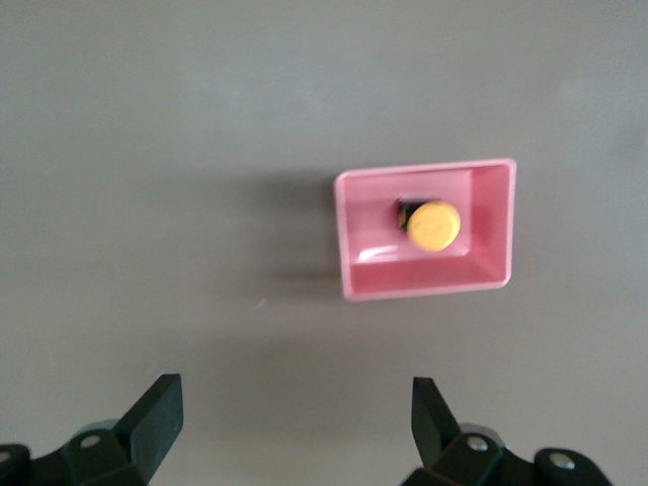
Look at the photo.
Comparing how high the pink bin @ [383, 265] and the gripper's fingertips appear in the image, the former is higher.
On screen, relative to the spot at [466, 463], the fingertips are higher.
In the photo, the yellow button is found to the right of the gripper.
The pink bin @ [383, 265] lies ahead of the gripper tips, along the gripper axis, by 23.7 centimeters.
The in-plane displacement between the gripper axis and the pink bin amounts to 7.0 centimeters right and 1.1 centimeters up.
